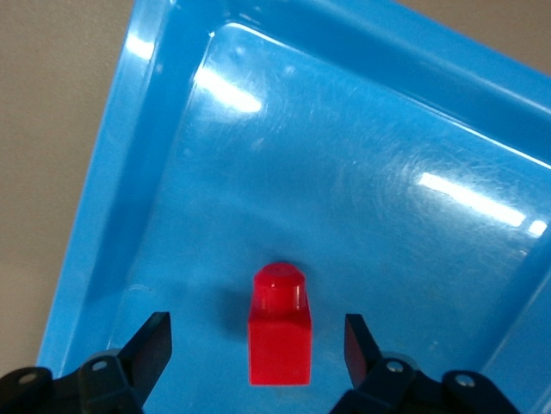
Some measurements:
Teleop here, how wide is the red block so I can set the jaws (cm)?

2.9

How far off is the red block from whoever took this picture (cm)?

15.2

Work out how long the red block is. (in cm)

5.7

